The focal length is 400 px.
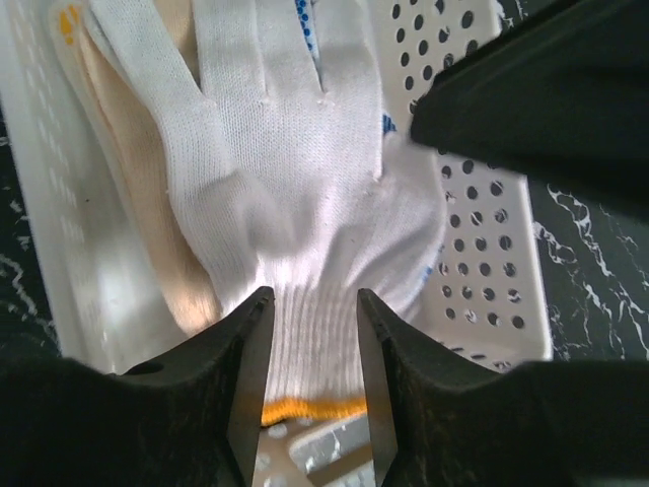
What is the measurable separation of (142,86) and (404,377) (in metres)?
0.148

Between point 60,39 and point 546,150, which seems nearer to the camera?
point 546,150

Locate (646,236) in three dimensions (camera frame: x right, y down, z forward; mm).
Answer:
(360, -11, 429)

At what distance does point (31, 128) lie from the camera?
0.108 metres

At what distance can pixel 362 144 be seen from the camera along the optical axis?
186 mm

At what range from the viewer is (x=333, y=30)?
20.3cm

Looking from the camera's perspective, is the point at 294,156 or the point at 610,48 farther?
the point at 294,156

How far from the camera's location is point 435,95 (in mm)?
99

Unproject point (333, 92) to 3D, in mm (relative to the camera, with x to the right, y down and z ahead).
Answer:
(7, -71, 182)

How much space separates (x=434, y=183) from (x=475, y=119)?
102mm

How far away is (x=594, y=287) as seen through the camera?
379 mm

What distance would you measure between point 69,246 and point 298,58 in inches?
5.04

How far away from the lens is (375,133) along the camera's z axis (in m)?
0.186

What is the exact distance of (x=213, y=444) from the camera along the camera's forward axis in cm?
6.8

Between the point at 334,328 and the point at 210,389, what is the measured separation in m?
0.113

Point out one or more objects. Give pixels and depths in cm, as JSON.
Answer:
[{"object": "white glove", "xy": [294, 183], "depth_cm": 18.1}, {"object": "perforated basket wall", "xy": [477, 233], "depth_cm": 22.8}]

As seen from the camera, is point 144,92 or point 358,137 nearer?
point 144,92

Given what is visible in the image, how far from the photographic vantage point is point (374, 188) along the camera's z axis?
0.190 meters
